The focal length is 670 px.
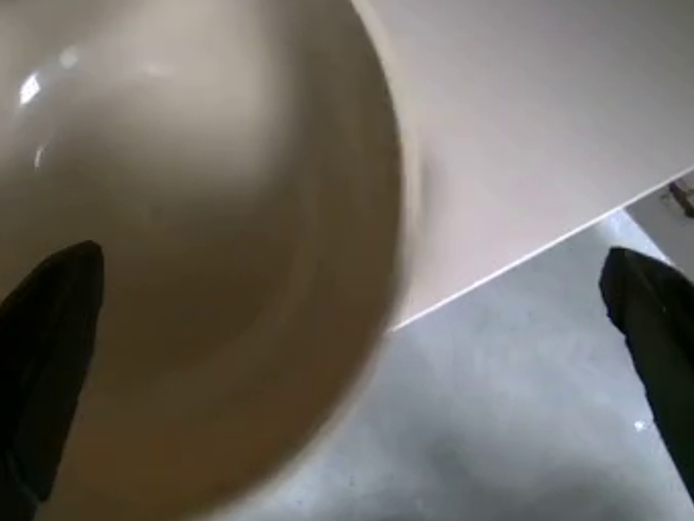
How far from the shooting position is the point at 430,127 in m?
0.198

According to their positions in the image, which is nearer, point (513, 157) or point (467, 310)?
point (513, 157)

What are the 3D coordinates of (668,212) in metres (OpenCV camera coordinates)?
(0.168, -0.025, 0.361)

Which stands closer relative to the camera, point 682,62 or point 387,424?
point 682,62

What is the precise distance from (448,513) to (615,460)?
0.154m

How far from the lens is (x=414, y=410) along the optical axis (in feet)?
2.011

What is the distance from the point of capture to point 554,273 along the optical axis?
22.99 inches

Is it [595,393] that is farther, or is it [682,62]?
[595,393]

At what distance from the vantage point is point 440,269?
199mm

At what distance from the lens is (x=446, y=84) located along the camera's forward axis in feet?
0.644

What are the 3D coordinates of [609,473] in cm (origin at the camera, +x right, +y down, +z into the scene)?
(22.9, 18.7, 59.3)

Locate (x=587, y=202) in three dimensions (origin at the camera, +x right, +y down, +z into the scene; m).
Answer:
(0.067, -0.016, 0.192)

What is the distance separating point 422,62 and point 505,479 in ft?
1.630

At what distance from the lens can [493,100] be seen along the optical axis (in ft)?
0.638

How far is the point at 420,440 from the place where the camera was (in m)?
0.614

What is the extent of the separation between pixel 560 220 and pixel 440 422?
1.468 feet

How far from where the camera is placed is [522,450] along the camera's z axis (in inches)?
23.70

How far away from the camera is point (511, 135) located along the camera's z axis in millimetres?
194

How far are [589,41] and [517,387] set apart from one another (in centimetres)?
45.1

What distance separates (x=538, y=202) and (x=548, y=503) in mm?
487
